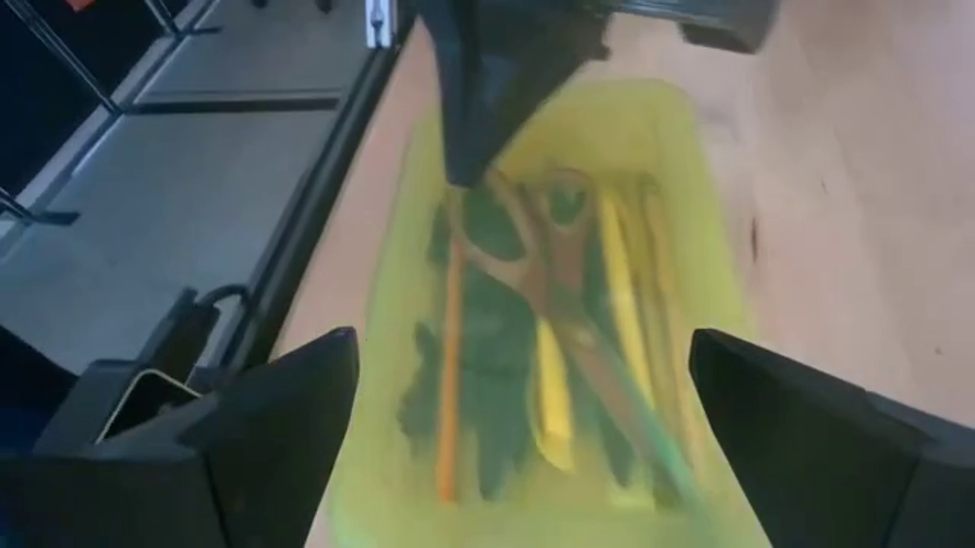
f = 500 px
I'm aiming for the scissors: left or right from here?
right
